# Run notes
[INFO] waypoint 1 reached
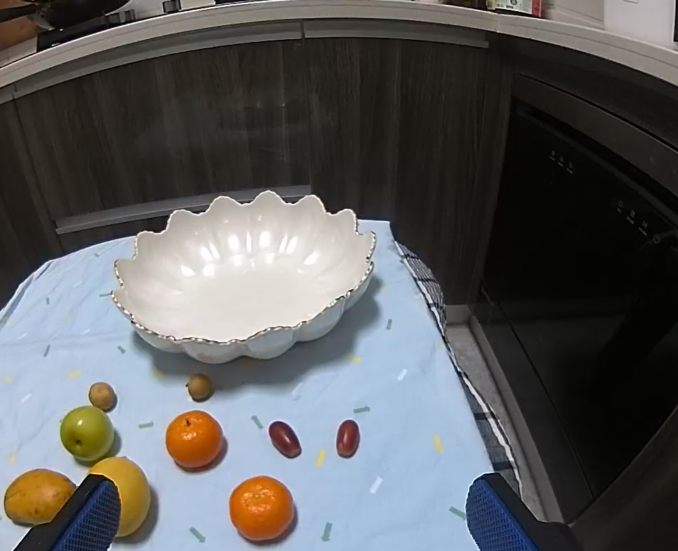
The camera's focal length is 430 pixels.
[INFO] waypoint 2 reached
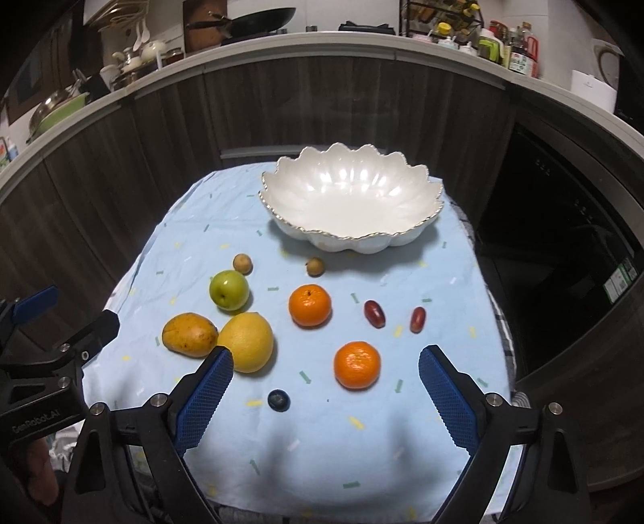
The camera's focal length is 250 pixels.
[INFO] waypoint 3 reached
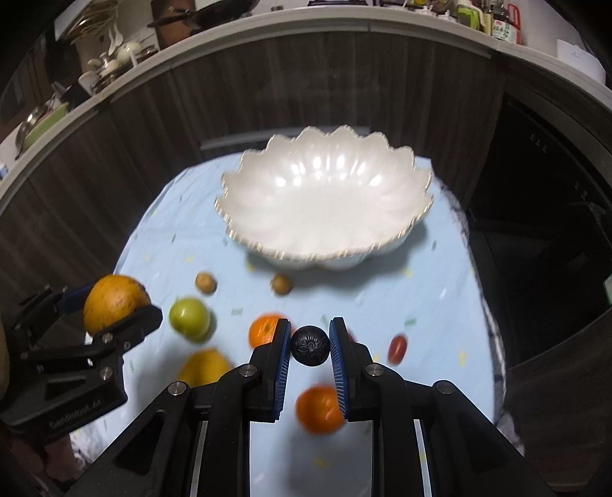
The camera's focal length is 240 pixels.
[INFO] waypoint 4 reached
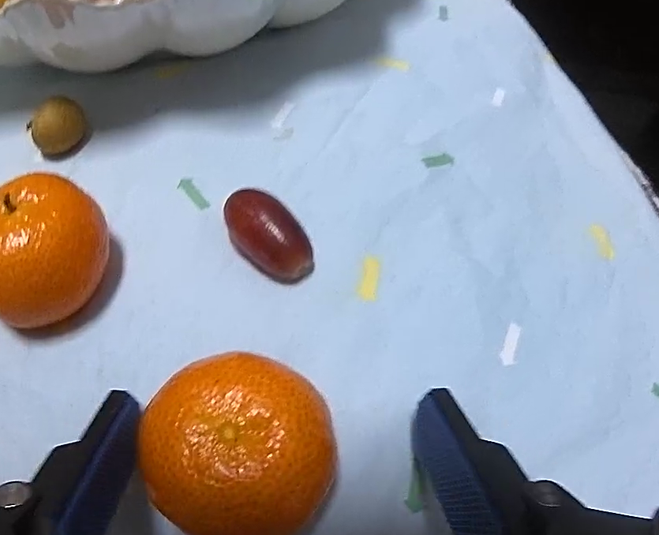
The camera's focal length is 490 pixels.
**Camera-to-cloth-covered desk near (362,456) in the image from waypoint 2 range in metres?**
0.180 meters

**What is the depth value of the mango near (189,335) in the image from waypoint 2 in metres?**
0.227 meters

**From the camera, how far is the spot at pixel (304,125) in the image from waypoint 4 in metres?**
0.183 meters

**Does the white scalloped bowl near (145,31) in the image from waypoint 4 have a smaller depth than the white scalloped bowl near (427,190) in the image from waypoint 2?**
yes

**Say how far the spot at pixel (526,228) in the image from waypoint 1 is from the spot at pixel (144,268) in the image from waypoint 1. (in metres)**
0.682 meters

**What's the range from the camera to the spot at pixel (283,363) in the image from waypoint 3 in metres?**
0.086 meters

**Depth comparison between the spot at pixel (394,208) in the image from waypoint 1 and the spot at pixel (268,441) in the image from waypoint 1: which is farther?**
the spot at pixel (394,208) in the image from waypoint 1

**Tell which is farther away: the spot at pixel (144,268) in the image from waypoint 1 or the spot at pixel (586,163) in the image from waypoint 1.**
the spot at pixel (586,163) in the image from waypoint 1

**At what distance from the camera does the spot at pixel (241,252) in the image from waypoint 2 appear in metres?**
0.351 meters

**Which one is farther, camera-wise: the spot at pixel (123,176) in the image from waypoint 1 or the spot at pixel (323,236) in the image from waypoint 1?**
the spot at pixel (123,176) in the image from waypoint 1

